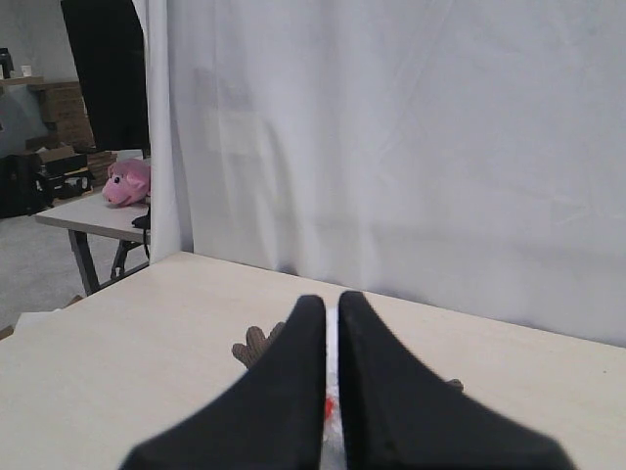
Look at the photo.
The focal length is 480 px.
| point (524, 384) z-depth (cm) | 61.2 |
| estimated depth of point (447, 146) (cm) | 71.7 |
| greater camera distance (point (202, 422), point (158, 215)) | point (158, 215) |
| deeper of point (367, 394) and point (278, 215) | point (278, 215) |
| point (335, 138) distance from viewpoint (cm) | 79.6 |
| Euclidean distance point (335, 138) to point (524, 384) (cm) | 44.9 |
